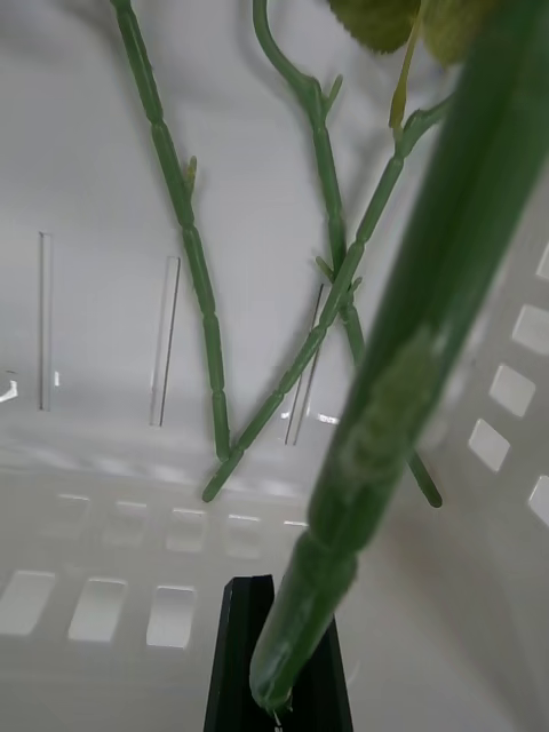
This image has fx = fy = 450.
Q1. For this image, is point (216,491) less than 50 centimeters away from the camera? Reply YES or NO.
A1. YES

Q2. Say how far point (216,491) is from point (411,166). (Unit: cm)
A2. 15.3 centimeters

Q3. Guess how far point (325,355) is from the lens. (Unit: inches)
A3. 7.2 inches from the camera.

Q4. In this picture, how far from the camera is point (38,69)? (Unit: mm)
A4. Depth: 140 millimeters.

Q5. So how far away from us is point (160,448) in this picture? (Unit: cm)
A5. Around 19.6 centimeters.

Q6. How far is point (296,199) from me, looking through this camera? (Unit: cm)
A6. Maybe 15.8 centimeters.

